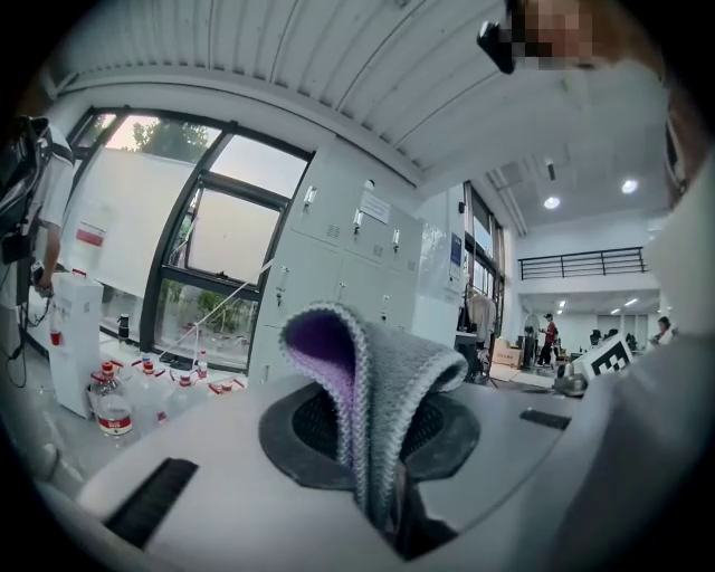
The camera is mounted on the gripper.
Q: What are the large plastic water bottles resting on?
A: They are resting on the floor, near the windows.
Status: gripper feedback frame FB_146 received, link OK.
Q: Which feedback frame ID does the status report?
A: FB_146
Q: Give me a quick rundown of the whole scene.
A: It's a wide fisheye view of a bright indoor workspace with a folded, fuzzy-looking piece of fabric close to the camera. Large windows, a bank of storage units and some large bottles are on the left and centre. A few people and a railed upper level are visible further back.
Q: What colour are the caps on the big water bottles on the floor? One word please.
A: Red
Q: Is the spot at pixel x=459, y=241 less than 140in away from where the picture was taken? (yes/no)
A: Yes
